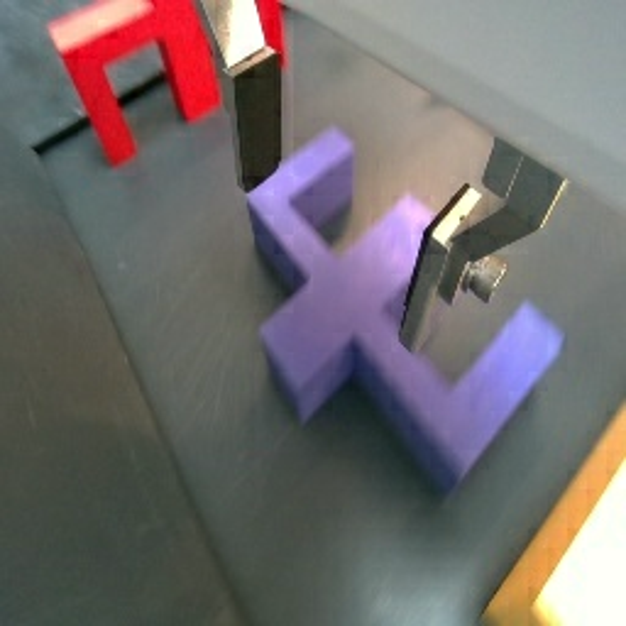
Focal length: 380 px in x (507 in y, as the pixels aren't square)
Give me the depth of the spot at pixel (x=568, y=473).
In this image, the depth of the spot at pixel (x=568, y=473) is roughly 172 millimeters.
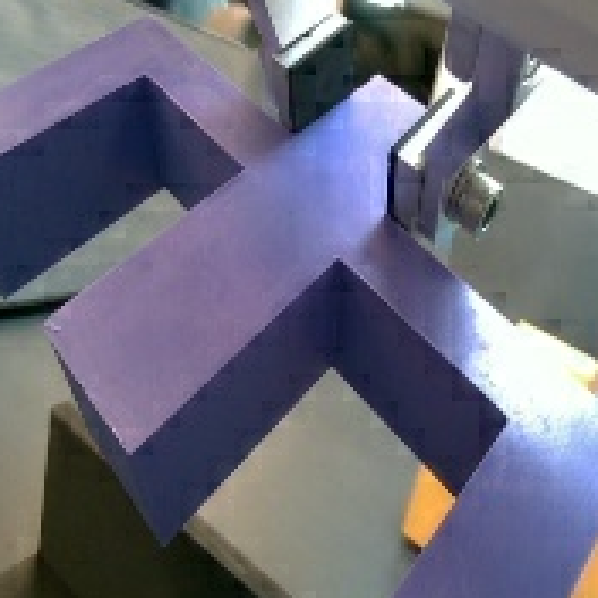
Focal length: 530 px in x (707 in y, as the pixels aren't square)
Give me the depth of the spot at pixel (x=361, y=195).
In this image, the depth of the spot at pixel (x=361, y=195) is roughly 124 millimeters.
